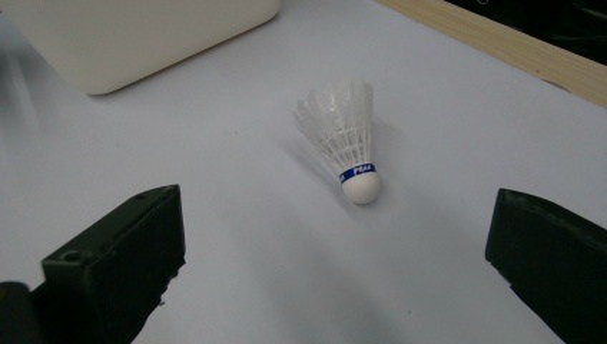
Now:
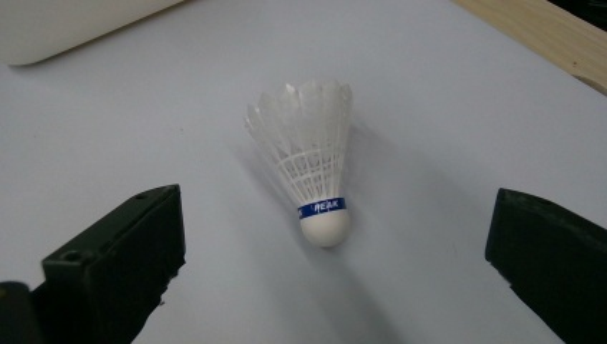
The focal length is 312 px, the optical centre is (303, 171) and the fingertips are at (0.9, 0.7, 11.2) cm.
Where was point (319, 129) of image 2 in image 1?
[354, 113]
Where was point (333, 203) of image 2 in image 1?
[367, 167]
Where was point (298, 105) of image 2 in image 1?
[337, 96]
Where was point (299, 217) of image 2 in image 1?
[341, 181]
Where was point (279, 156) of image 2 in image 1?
[324, 137]
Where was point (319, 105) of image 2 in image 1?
[352, 96]
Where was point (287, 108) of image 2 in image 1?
[329, 99]
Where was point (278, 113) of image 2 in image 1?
[323, 103]
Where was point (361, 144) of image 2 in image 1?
[381, 134]
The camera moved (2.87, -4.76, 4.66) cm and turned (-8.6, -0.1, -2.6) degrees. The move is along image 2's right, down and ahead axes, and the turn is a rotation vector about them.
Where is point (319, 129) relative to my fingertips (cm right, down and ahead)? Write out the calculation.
Match in image 1: (354, 113)
Lens distortion: small
Corrected for the turn = (354, 113) rotated by (8.6, 0.1, 2.6) degrees = (360, 65)
Shift in y = 65 - 129 = -64 px
Pixels from centre = 65 - 171 = -106 px
Depth = (focal length * move down - pixels from centre * move ahead) / shift = (312 * (-4.76) - (-106) * 4.66) / (-64) = (-1485.12 - (-493.96)) / (-64) = -991.16 / (-64) = 15.5 cm
Right of the camera = (x - centre x) * depth / focal length = (319 - 303) * 15.5 / 312 = 0.8 cm
Down from the camera = (y - centre y) * depth / focal length = (129 - 171) * 15.5 / 312 = -2.1 cm
From the fingertips = (right, down, depth) - fingertips = (0.8, -2.1, 15.5) - (0.9, 0.7, 11.2) = (-0.1, -2.8, 4.3) cm
Between the fingers? no
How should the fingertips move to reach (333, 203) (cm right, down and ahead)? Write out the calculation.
Match in image 1: (367, 167)
Lens distortion: small
Corrected for the turn = (367, 167) rotated by (8.6, 0.1, 2.6) degrees = (370, 123)
Shift in y = 123 - 203 = -80 px
Pixels from centre = 123 - 171 = -48 px
Depth = (focal length * move down - pixels from centre * move ahead) / shift = (312 * (-4.76) - (-48) * 4.66) / (-80) = (-1485.12 - (-223.68)) / (-80) = -1261.44 / (-80) = 15.8 cm
Right of the camera = (x - centre x) * depth / focal length = (333 - 303) * 15.8 / 312 = 1.5 cm
Down from the camera = (y - centre y) * depth / focal length = (203 - 171) * 15.8 / 312 = 1.6 cm
From the fingertips = (right, down, depth) - fingertips = (1.5, 1.6, 15.8) - (0.9, 0.7, 11.2) = (0.6, 0.9, 4.6) cm
Between the fingers? no
